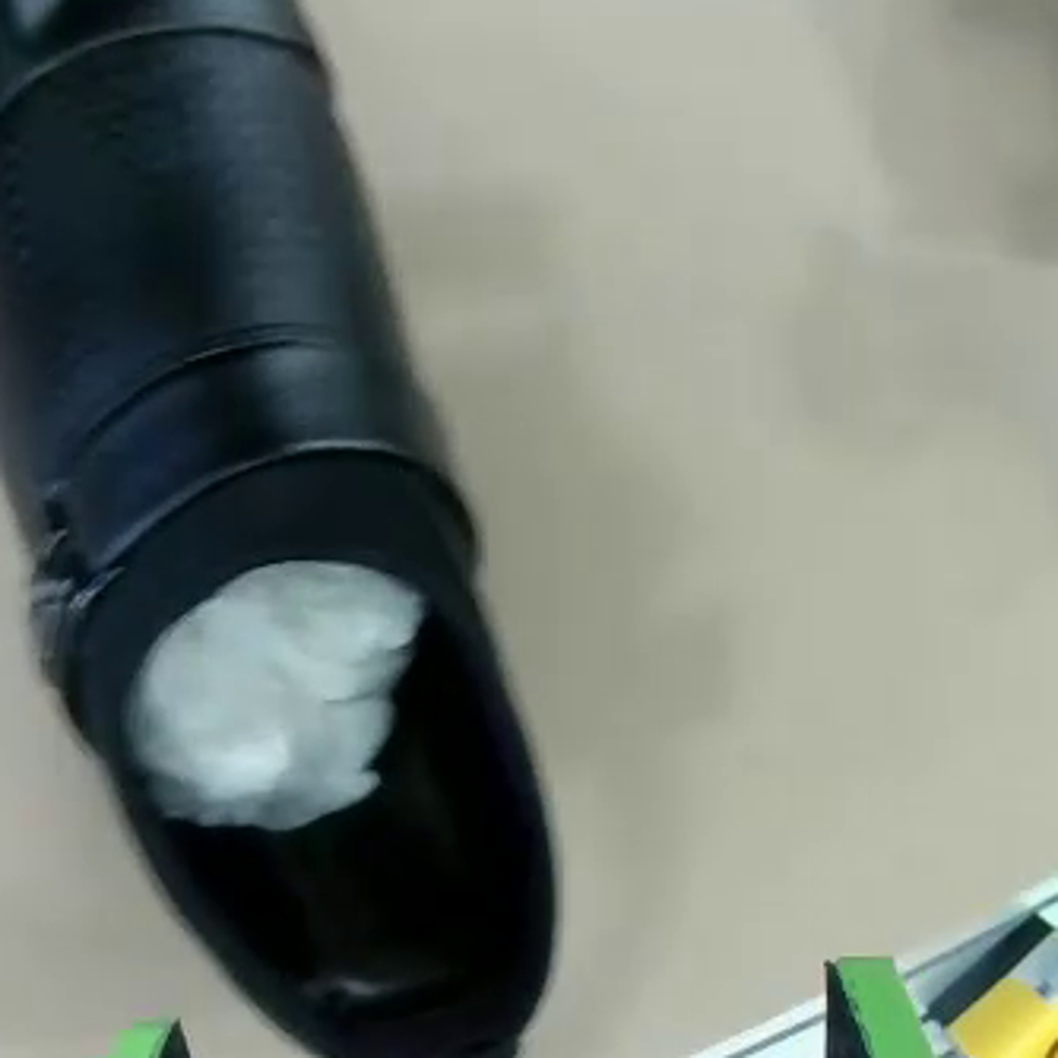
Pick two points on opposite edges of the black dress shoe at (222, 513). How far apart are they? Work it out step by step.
Real size: about 7.1 cm
Edges: (35, 562), (446, 455)
Apparent size = sqrt((446 - 35)^2 + (562 - 455)^2) = 425 px
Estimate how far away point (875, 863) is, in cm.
31.8
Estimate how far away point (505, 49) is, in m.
0.234
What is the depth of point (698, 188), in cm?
25.2
